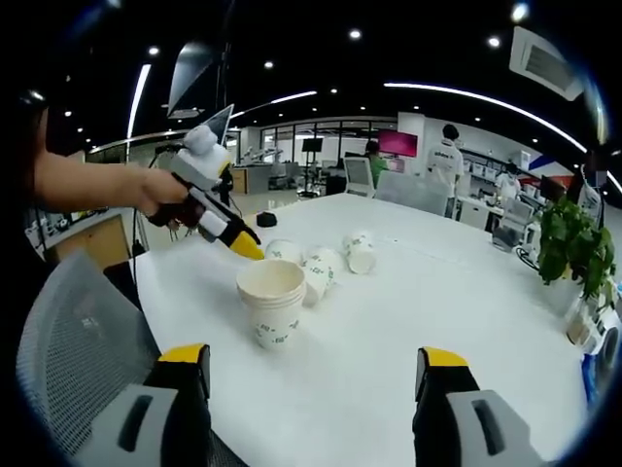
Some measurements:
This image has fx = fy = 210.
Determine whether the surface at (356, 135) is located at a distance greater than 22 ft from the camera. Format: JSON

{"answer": false}

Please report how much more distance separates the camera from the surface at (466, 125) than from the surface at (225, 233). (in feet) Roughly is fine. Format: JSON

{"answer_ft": 9}

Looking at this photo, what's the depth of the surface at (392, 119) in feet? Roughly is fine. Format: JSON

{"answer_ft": 14}

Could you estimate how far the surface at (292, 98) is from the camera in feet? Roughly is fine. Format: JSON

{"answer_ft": 13}

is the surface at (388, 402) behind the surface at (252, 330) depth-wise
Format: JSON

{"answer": false}

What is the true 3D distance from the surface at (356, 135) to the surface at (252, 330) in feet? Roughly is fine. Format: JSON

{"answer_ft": 19}

